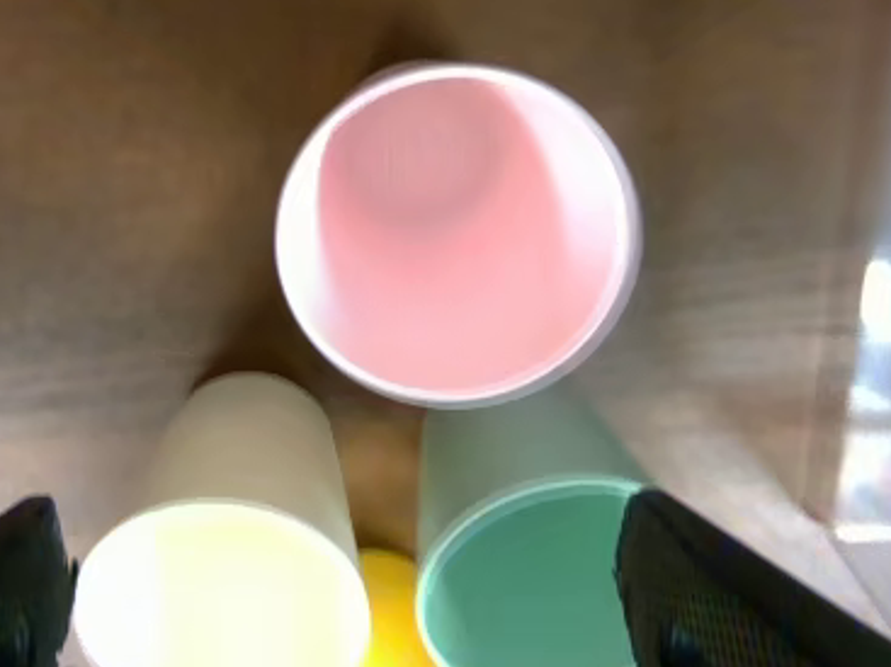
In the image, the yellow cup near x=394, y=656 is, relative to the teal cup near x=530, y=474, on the left.
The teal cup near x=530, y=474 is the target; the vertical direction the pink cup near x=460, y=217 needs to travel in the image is down.
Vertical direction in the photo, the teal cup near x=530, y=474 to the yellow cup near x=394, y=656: down.
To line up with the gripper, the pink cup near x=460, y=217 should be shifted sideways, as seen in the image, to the left.
